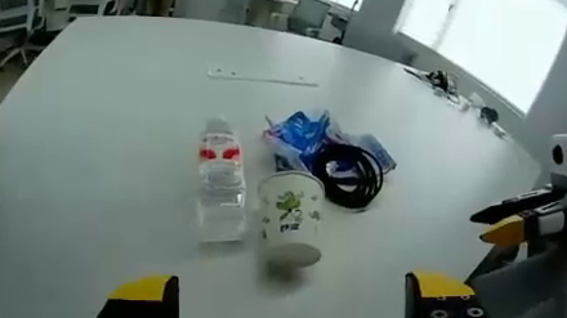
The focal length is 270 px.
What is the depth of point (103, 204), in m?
0.238
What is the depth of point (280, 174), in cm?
28.1
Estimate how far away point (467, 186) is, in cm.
54.9
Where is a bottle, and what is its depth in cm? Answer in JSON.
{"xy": [222, 193], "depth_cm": 25.6}
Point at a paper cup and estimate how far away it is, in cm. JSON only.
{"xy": [290, 193], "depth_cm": 26.3}
